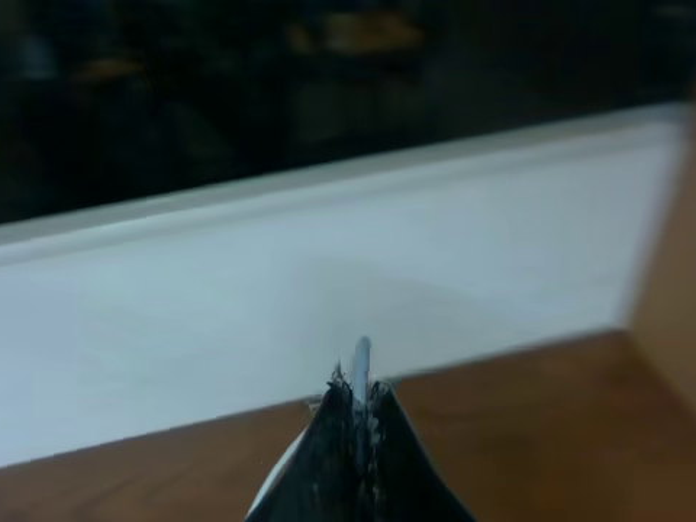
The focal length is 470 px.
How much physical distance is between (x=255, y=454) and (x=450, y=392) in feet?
1.031

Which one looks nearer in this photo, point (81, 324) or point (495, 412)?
point (81, 324)

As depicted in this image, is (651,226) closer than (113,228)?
No

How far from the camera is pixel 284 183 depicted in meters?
0.555

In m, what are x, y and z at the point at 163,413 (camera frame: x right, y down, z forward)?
(-0.284, 0.236, 0.724)

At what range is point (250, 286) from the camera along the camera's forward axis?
61.5cm

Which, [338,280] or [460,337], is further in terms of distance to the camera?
[460,337]

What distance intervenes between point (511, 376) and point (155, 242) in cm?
57.1

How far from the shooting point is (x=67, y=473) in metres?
0.710

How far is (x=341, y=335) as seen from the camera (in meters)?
0.701

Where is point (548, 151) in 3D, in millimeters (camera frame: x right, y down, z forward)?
(250, -136, 582)

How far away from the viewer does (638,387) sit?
0.718m

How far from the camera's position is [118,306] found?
0.594 metres

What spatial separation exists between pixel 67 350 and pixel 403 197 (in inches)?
18.94

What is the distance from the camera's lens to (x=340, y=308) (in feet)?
2.194

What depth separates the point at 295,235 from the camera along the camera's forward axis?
582mm

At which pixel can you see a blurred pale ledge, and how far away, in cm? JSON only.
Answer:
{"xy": [254, 276], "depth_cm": 60.7}

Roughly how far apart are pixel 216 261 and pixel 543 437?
20.42 inches

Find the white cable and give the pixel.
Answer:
(361,353)
